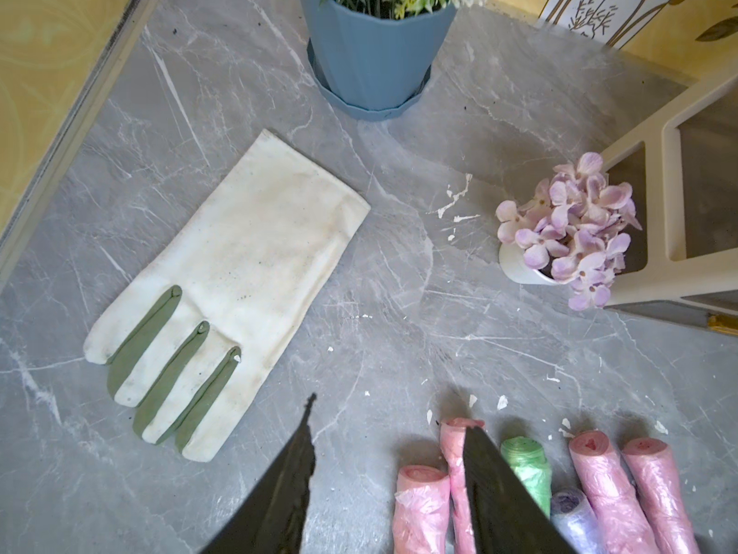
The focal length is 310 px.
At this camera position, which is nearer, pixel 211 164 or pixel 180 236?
pixel 180 236

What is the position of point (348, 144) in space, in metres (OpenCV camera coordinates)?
(-0.021, -0.130, 0.323)

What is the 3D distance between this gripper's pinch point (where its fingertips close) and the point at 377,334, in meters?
0.195

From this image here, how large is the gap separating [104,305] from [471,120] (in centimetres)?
39.5

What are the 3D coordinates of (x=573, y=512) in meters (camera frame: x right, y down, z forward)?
(0.168, 0.180, 0.250)

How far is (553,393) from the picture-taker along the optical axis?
0.962 feet

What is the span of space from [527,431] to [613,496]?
0.074m

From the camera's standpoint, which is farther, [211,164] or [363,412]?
[211,164]

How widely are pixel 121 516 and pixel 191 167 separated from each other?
278 mm

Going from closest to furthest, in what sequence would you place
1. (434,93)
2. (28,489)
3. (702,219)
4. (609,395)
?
(702,219), (28,489), (609,395), (434,93)

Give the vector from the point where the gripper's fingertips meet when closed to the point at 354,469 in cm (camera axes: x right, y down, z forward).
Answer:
(-1.7, 10.6, 17.5)

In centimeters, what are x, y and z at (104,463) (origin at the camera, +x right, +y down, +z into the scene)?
(-20.8, 13.8, 26.0)

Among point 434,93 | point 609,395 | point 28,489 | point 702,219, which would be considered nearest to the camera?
point 702,219

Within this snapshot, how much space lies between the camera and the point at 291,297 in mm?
281

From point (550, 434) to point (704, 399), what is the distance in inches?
6.85

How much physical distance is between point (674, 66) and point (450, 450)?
0.529m

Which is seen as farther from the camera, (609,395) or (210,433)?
(609,395)

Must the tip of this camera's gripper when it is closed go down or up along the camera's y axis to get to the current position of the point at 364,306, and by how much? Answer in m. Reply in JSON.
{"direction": "up", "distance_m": 0.022}

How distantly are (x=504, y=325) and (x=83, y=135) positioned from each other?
17.20 inches

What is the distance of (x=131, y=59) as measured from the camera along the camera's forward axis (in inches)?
12.57

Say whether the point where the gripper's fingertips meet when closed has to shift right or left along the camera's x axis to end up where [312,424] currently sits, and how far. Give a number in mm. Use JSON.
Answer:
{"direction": "left", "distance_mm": 53}

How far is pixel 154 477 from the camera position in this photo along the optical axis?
26.1cm

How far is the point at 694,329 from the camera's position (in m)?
0.313

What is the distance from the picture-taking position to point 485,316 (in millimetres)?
302

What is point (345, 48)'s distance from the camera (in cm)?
23.5

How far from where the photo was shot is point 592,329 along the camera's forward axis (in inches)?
12.08

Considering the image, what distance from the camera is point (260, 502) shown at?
6.8 centimetres
